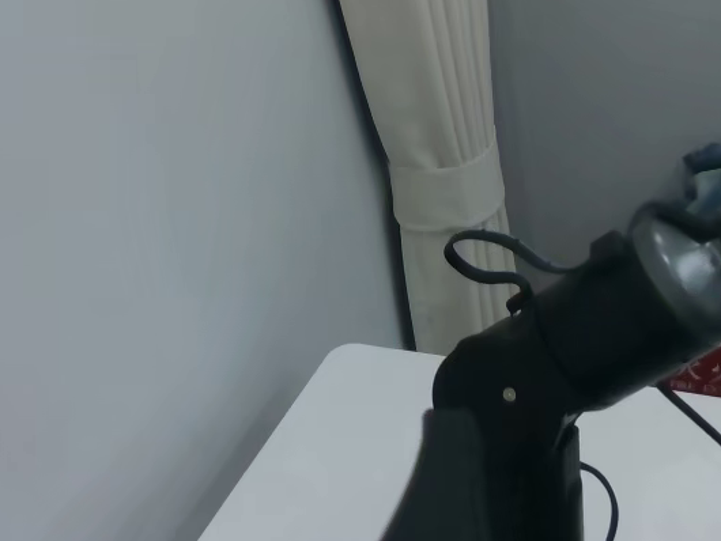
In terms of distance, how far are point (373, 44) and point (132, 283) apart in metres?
0.63

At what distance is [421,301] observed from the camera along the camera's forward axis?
1.82 metres

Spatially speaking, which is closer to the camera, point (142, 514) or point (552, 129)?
point (142, 514)

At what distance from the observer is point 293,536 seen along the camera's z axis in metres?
0.96

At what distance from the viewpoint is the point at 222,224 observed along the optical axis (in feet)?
3.77

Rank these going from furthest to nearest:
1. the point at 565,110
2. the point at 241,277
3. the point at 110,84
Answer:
the point at 565,110 → the point at 241,277 → the point at 110,84

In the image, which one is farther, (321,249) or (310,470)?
(321,249)

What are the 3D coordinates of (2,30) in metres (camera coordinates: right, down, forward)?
(-0.329, -0.221, 0.787)

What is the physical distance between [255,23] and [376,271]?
638 mm

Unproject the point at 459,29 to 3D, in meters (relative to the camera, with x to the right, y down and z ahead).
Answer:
(0.164, -0.402, 1.395)

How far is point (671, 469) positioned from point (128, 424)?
0.63 m

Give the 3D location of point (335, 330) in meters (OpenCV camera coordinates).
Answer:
(-0.046, 0.112, 1.529)

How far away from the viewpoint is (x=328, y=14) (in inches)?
53.87

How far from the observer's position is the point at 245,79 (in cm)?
116.3

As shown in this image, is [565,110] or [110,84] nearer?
[110,84]

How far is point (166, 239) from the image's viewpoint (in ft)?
3.42

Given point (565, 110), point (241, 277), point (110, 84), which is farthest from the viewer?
point (565, 110)

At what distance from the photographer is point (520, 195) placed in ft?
6.21

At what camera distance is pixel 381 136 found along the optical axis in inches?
60.18

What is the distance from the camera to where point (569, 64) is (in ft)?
5.34

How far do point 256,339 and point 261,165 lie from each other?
0.864 ft

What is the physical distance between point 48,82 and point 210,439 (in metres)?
0.56

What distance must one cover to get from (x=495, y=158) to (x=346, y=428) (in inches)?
30.73
